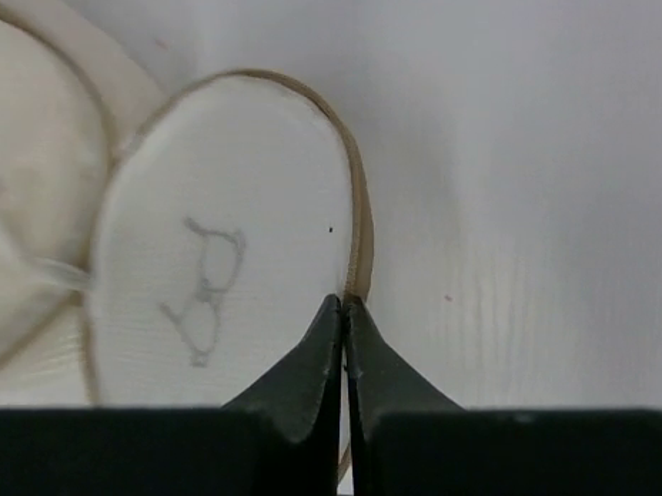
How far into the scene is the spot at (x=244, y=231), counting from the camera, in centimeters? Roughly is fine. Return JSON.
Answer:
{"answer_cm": 23}
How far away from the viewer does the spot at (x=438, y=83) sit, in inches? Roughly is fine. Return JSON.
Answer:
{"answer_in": 9}
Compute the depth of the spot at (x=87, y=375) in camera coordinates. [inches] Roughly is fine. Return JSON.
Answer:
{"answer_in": 10}
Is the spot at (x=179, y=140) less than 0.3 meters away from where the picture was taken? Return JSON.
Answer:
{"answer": true}
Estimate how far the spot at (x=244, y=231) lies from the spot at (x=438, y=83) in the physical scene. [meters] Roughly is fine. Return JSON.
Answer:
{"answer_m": 0.10}
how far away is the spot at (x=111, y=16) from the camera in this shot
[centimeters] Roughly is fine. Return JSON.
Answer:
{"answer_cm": 25}
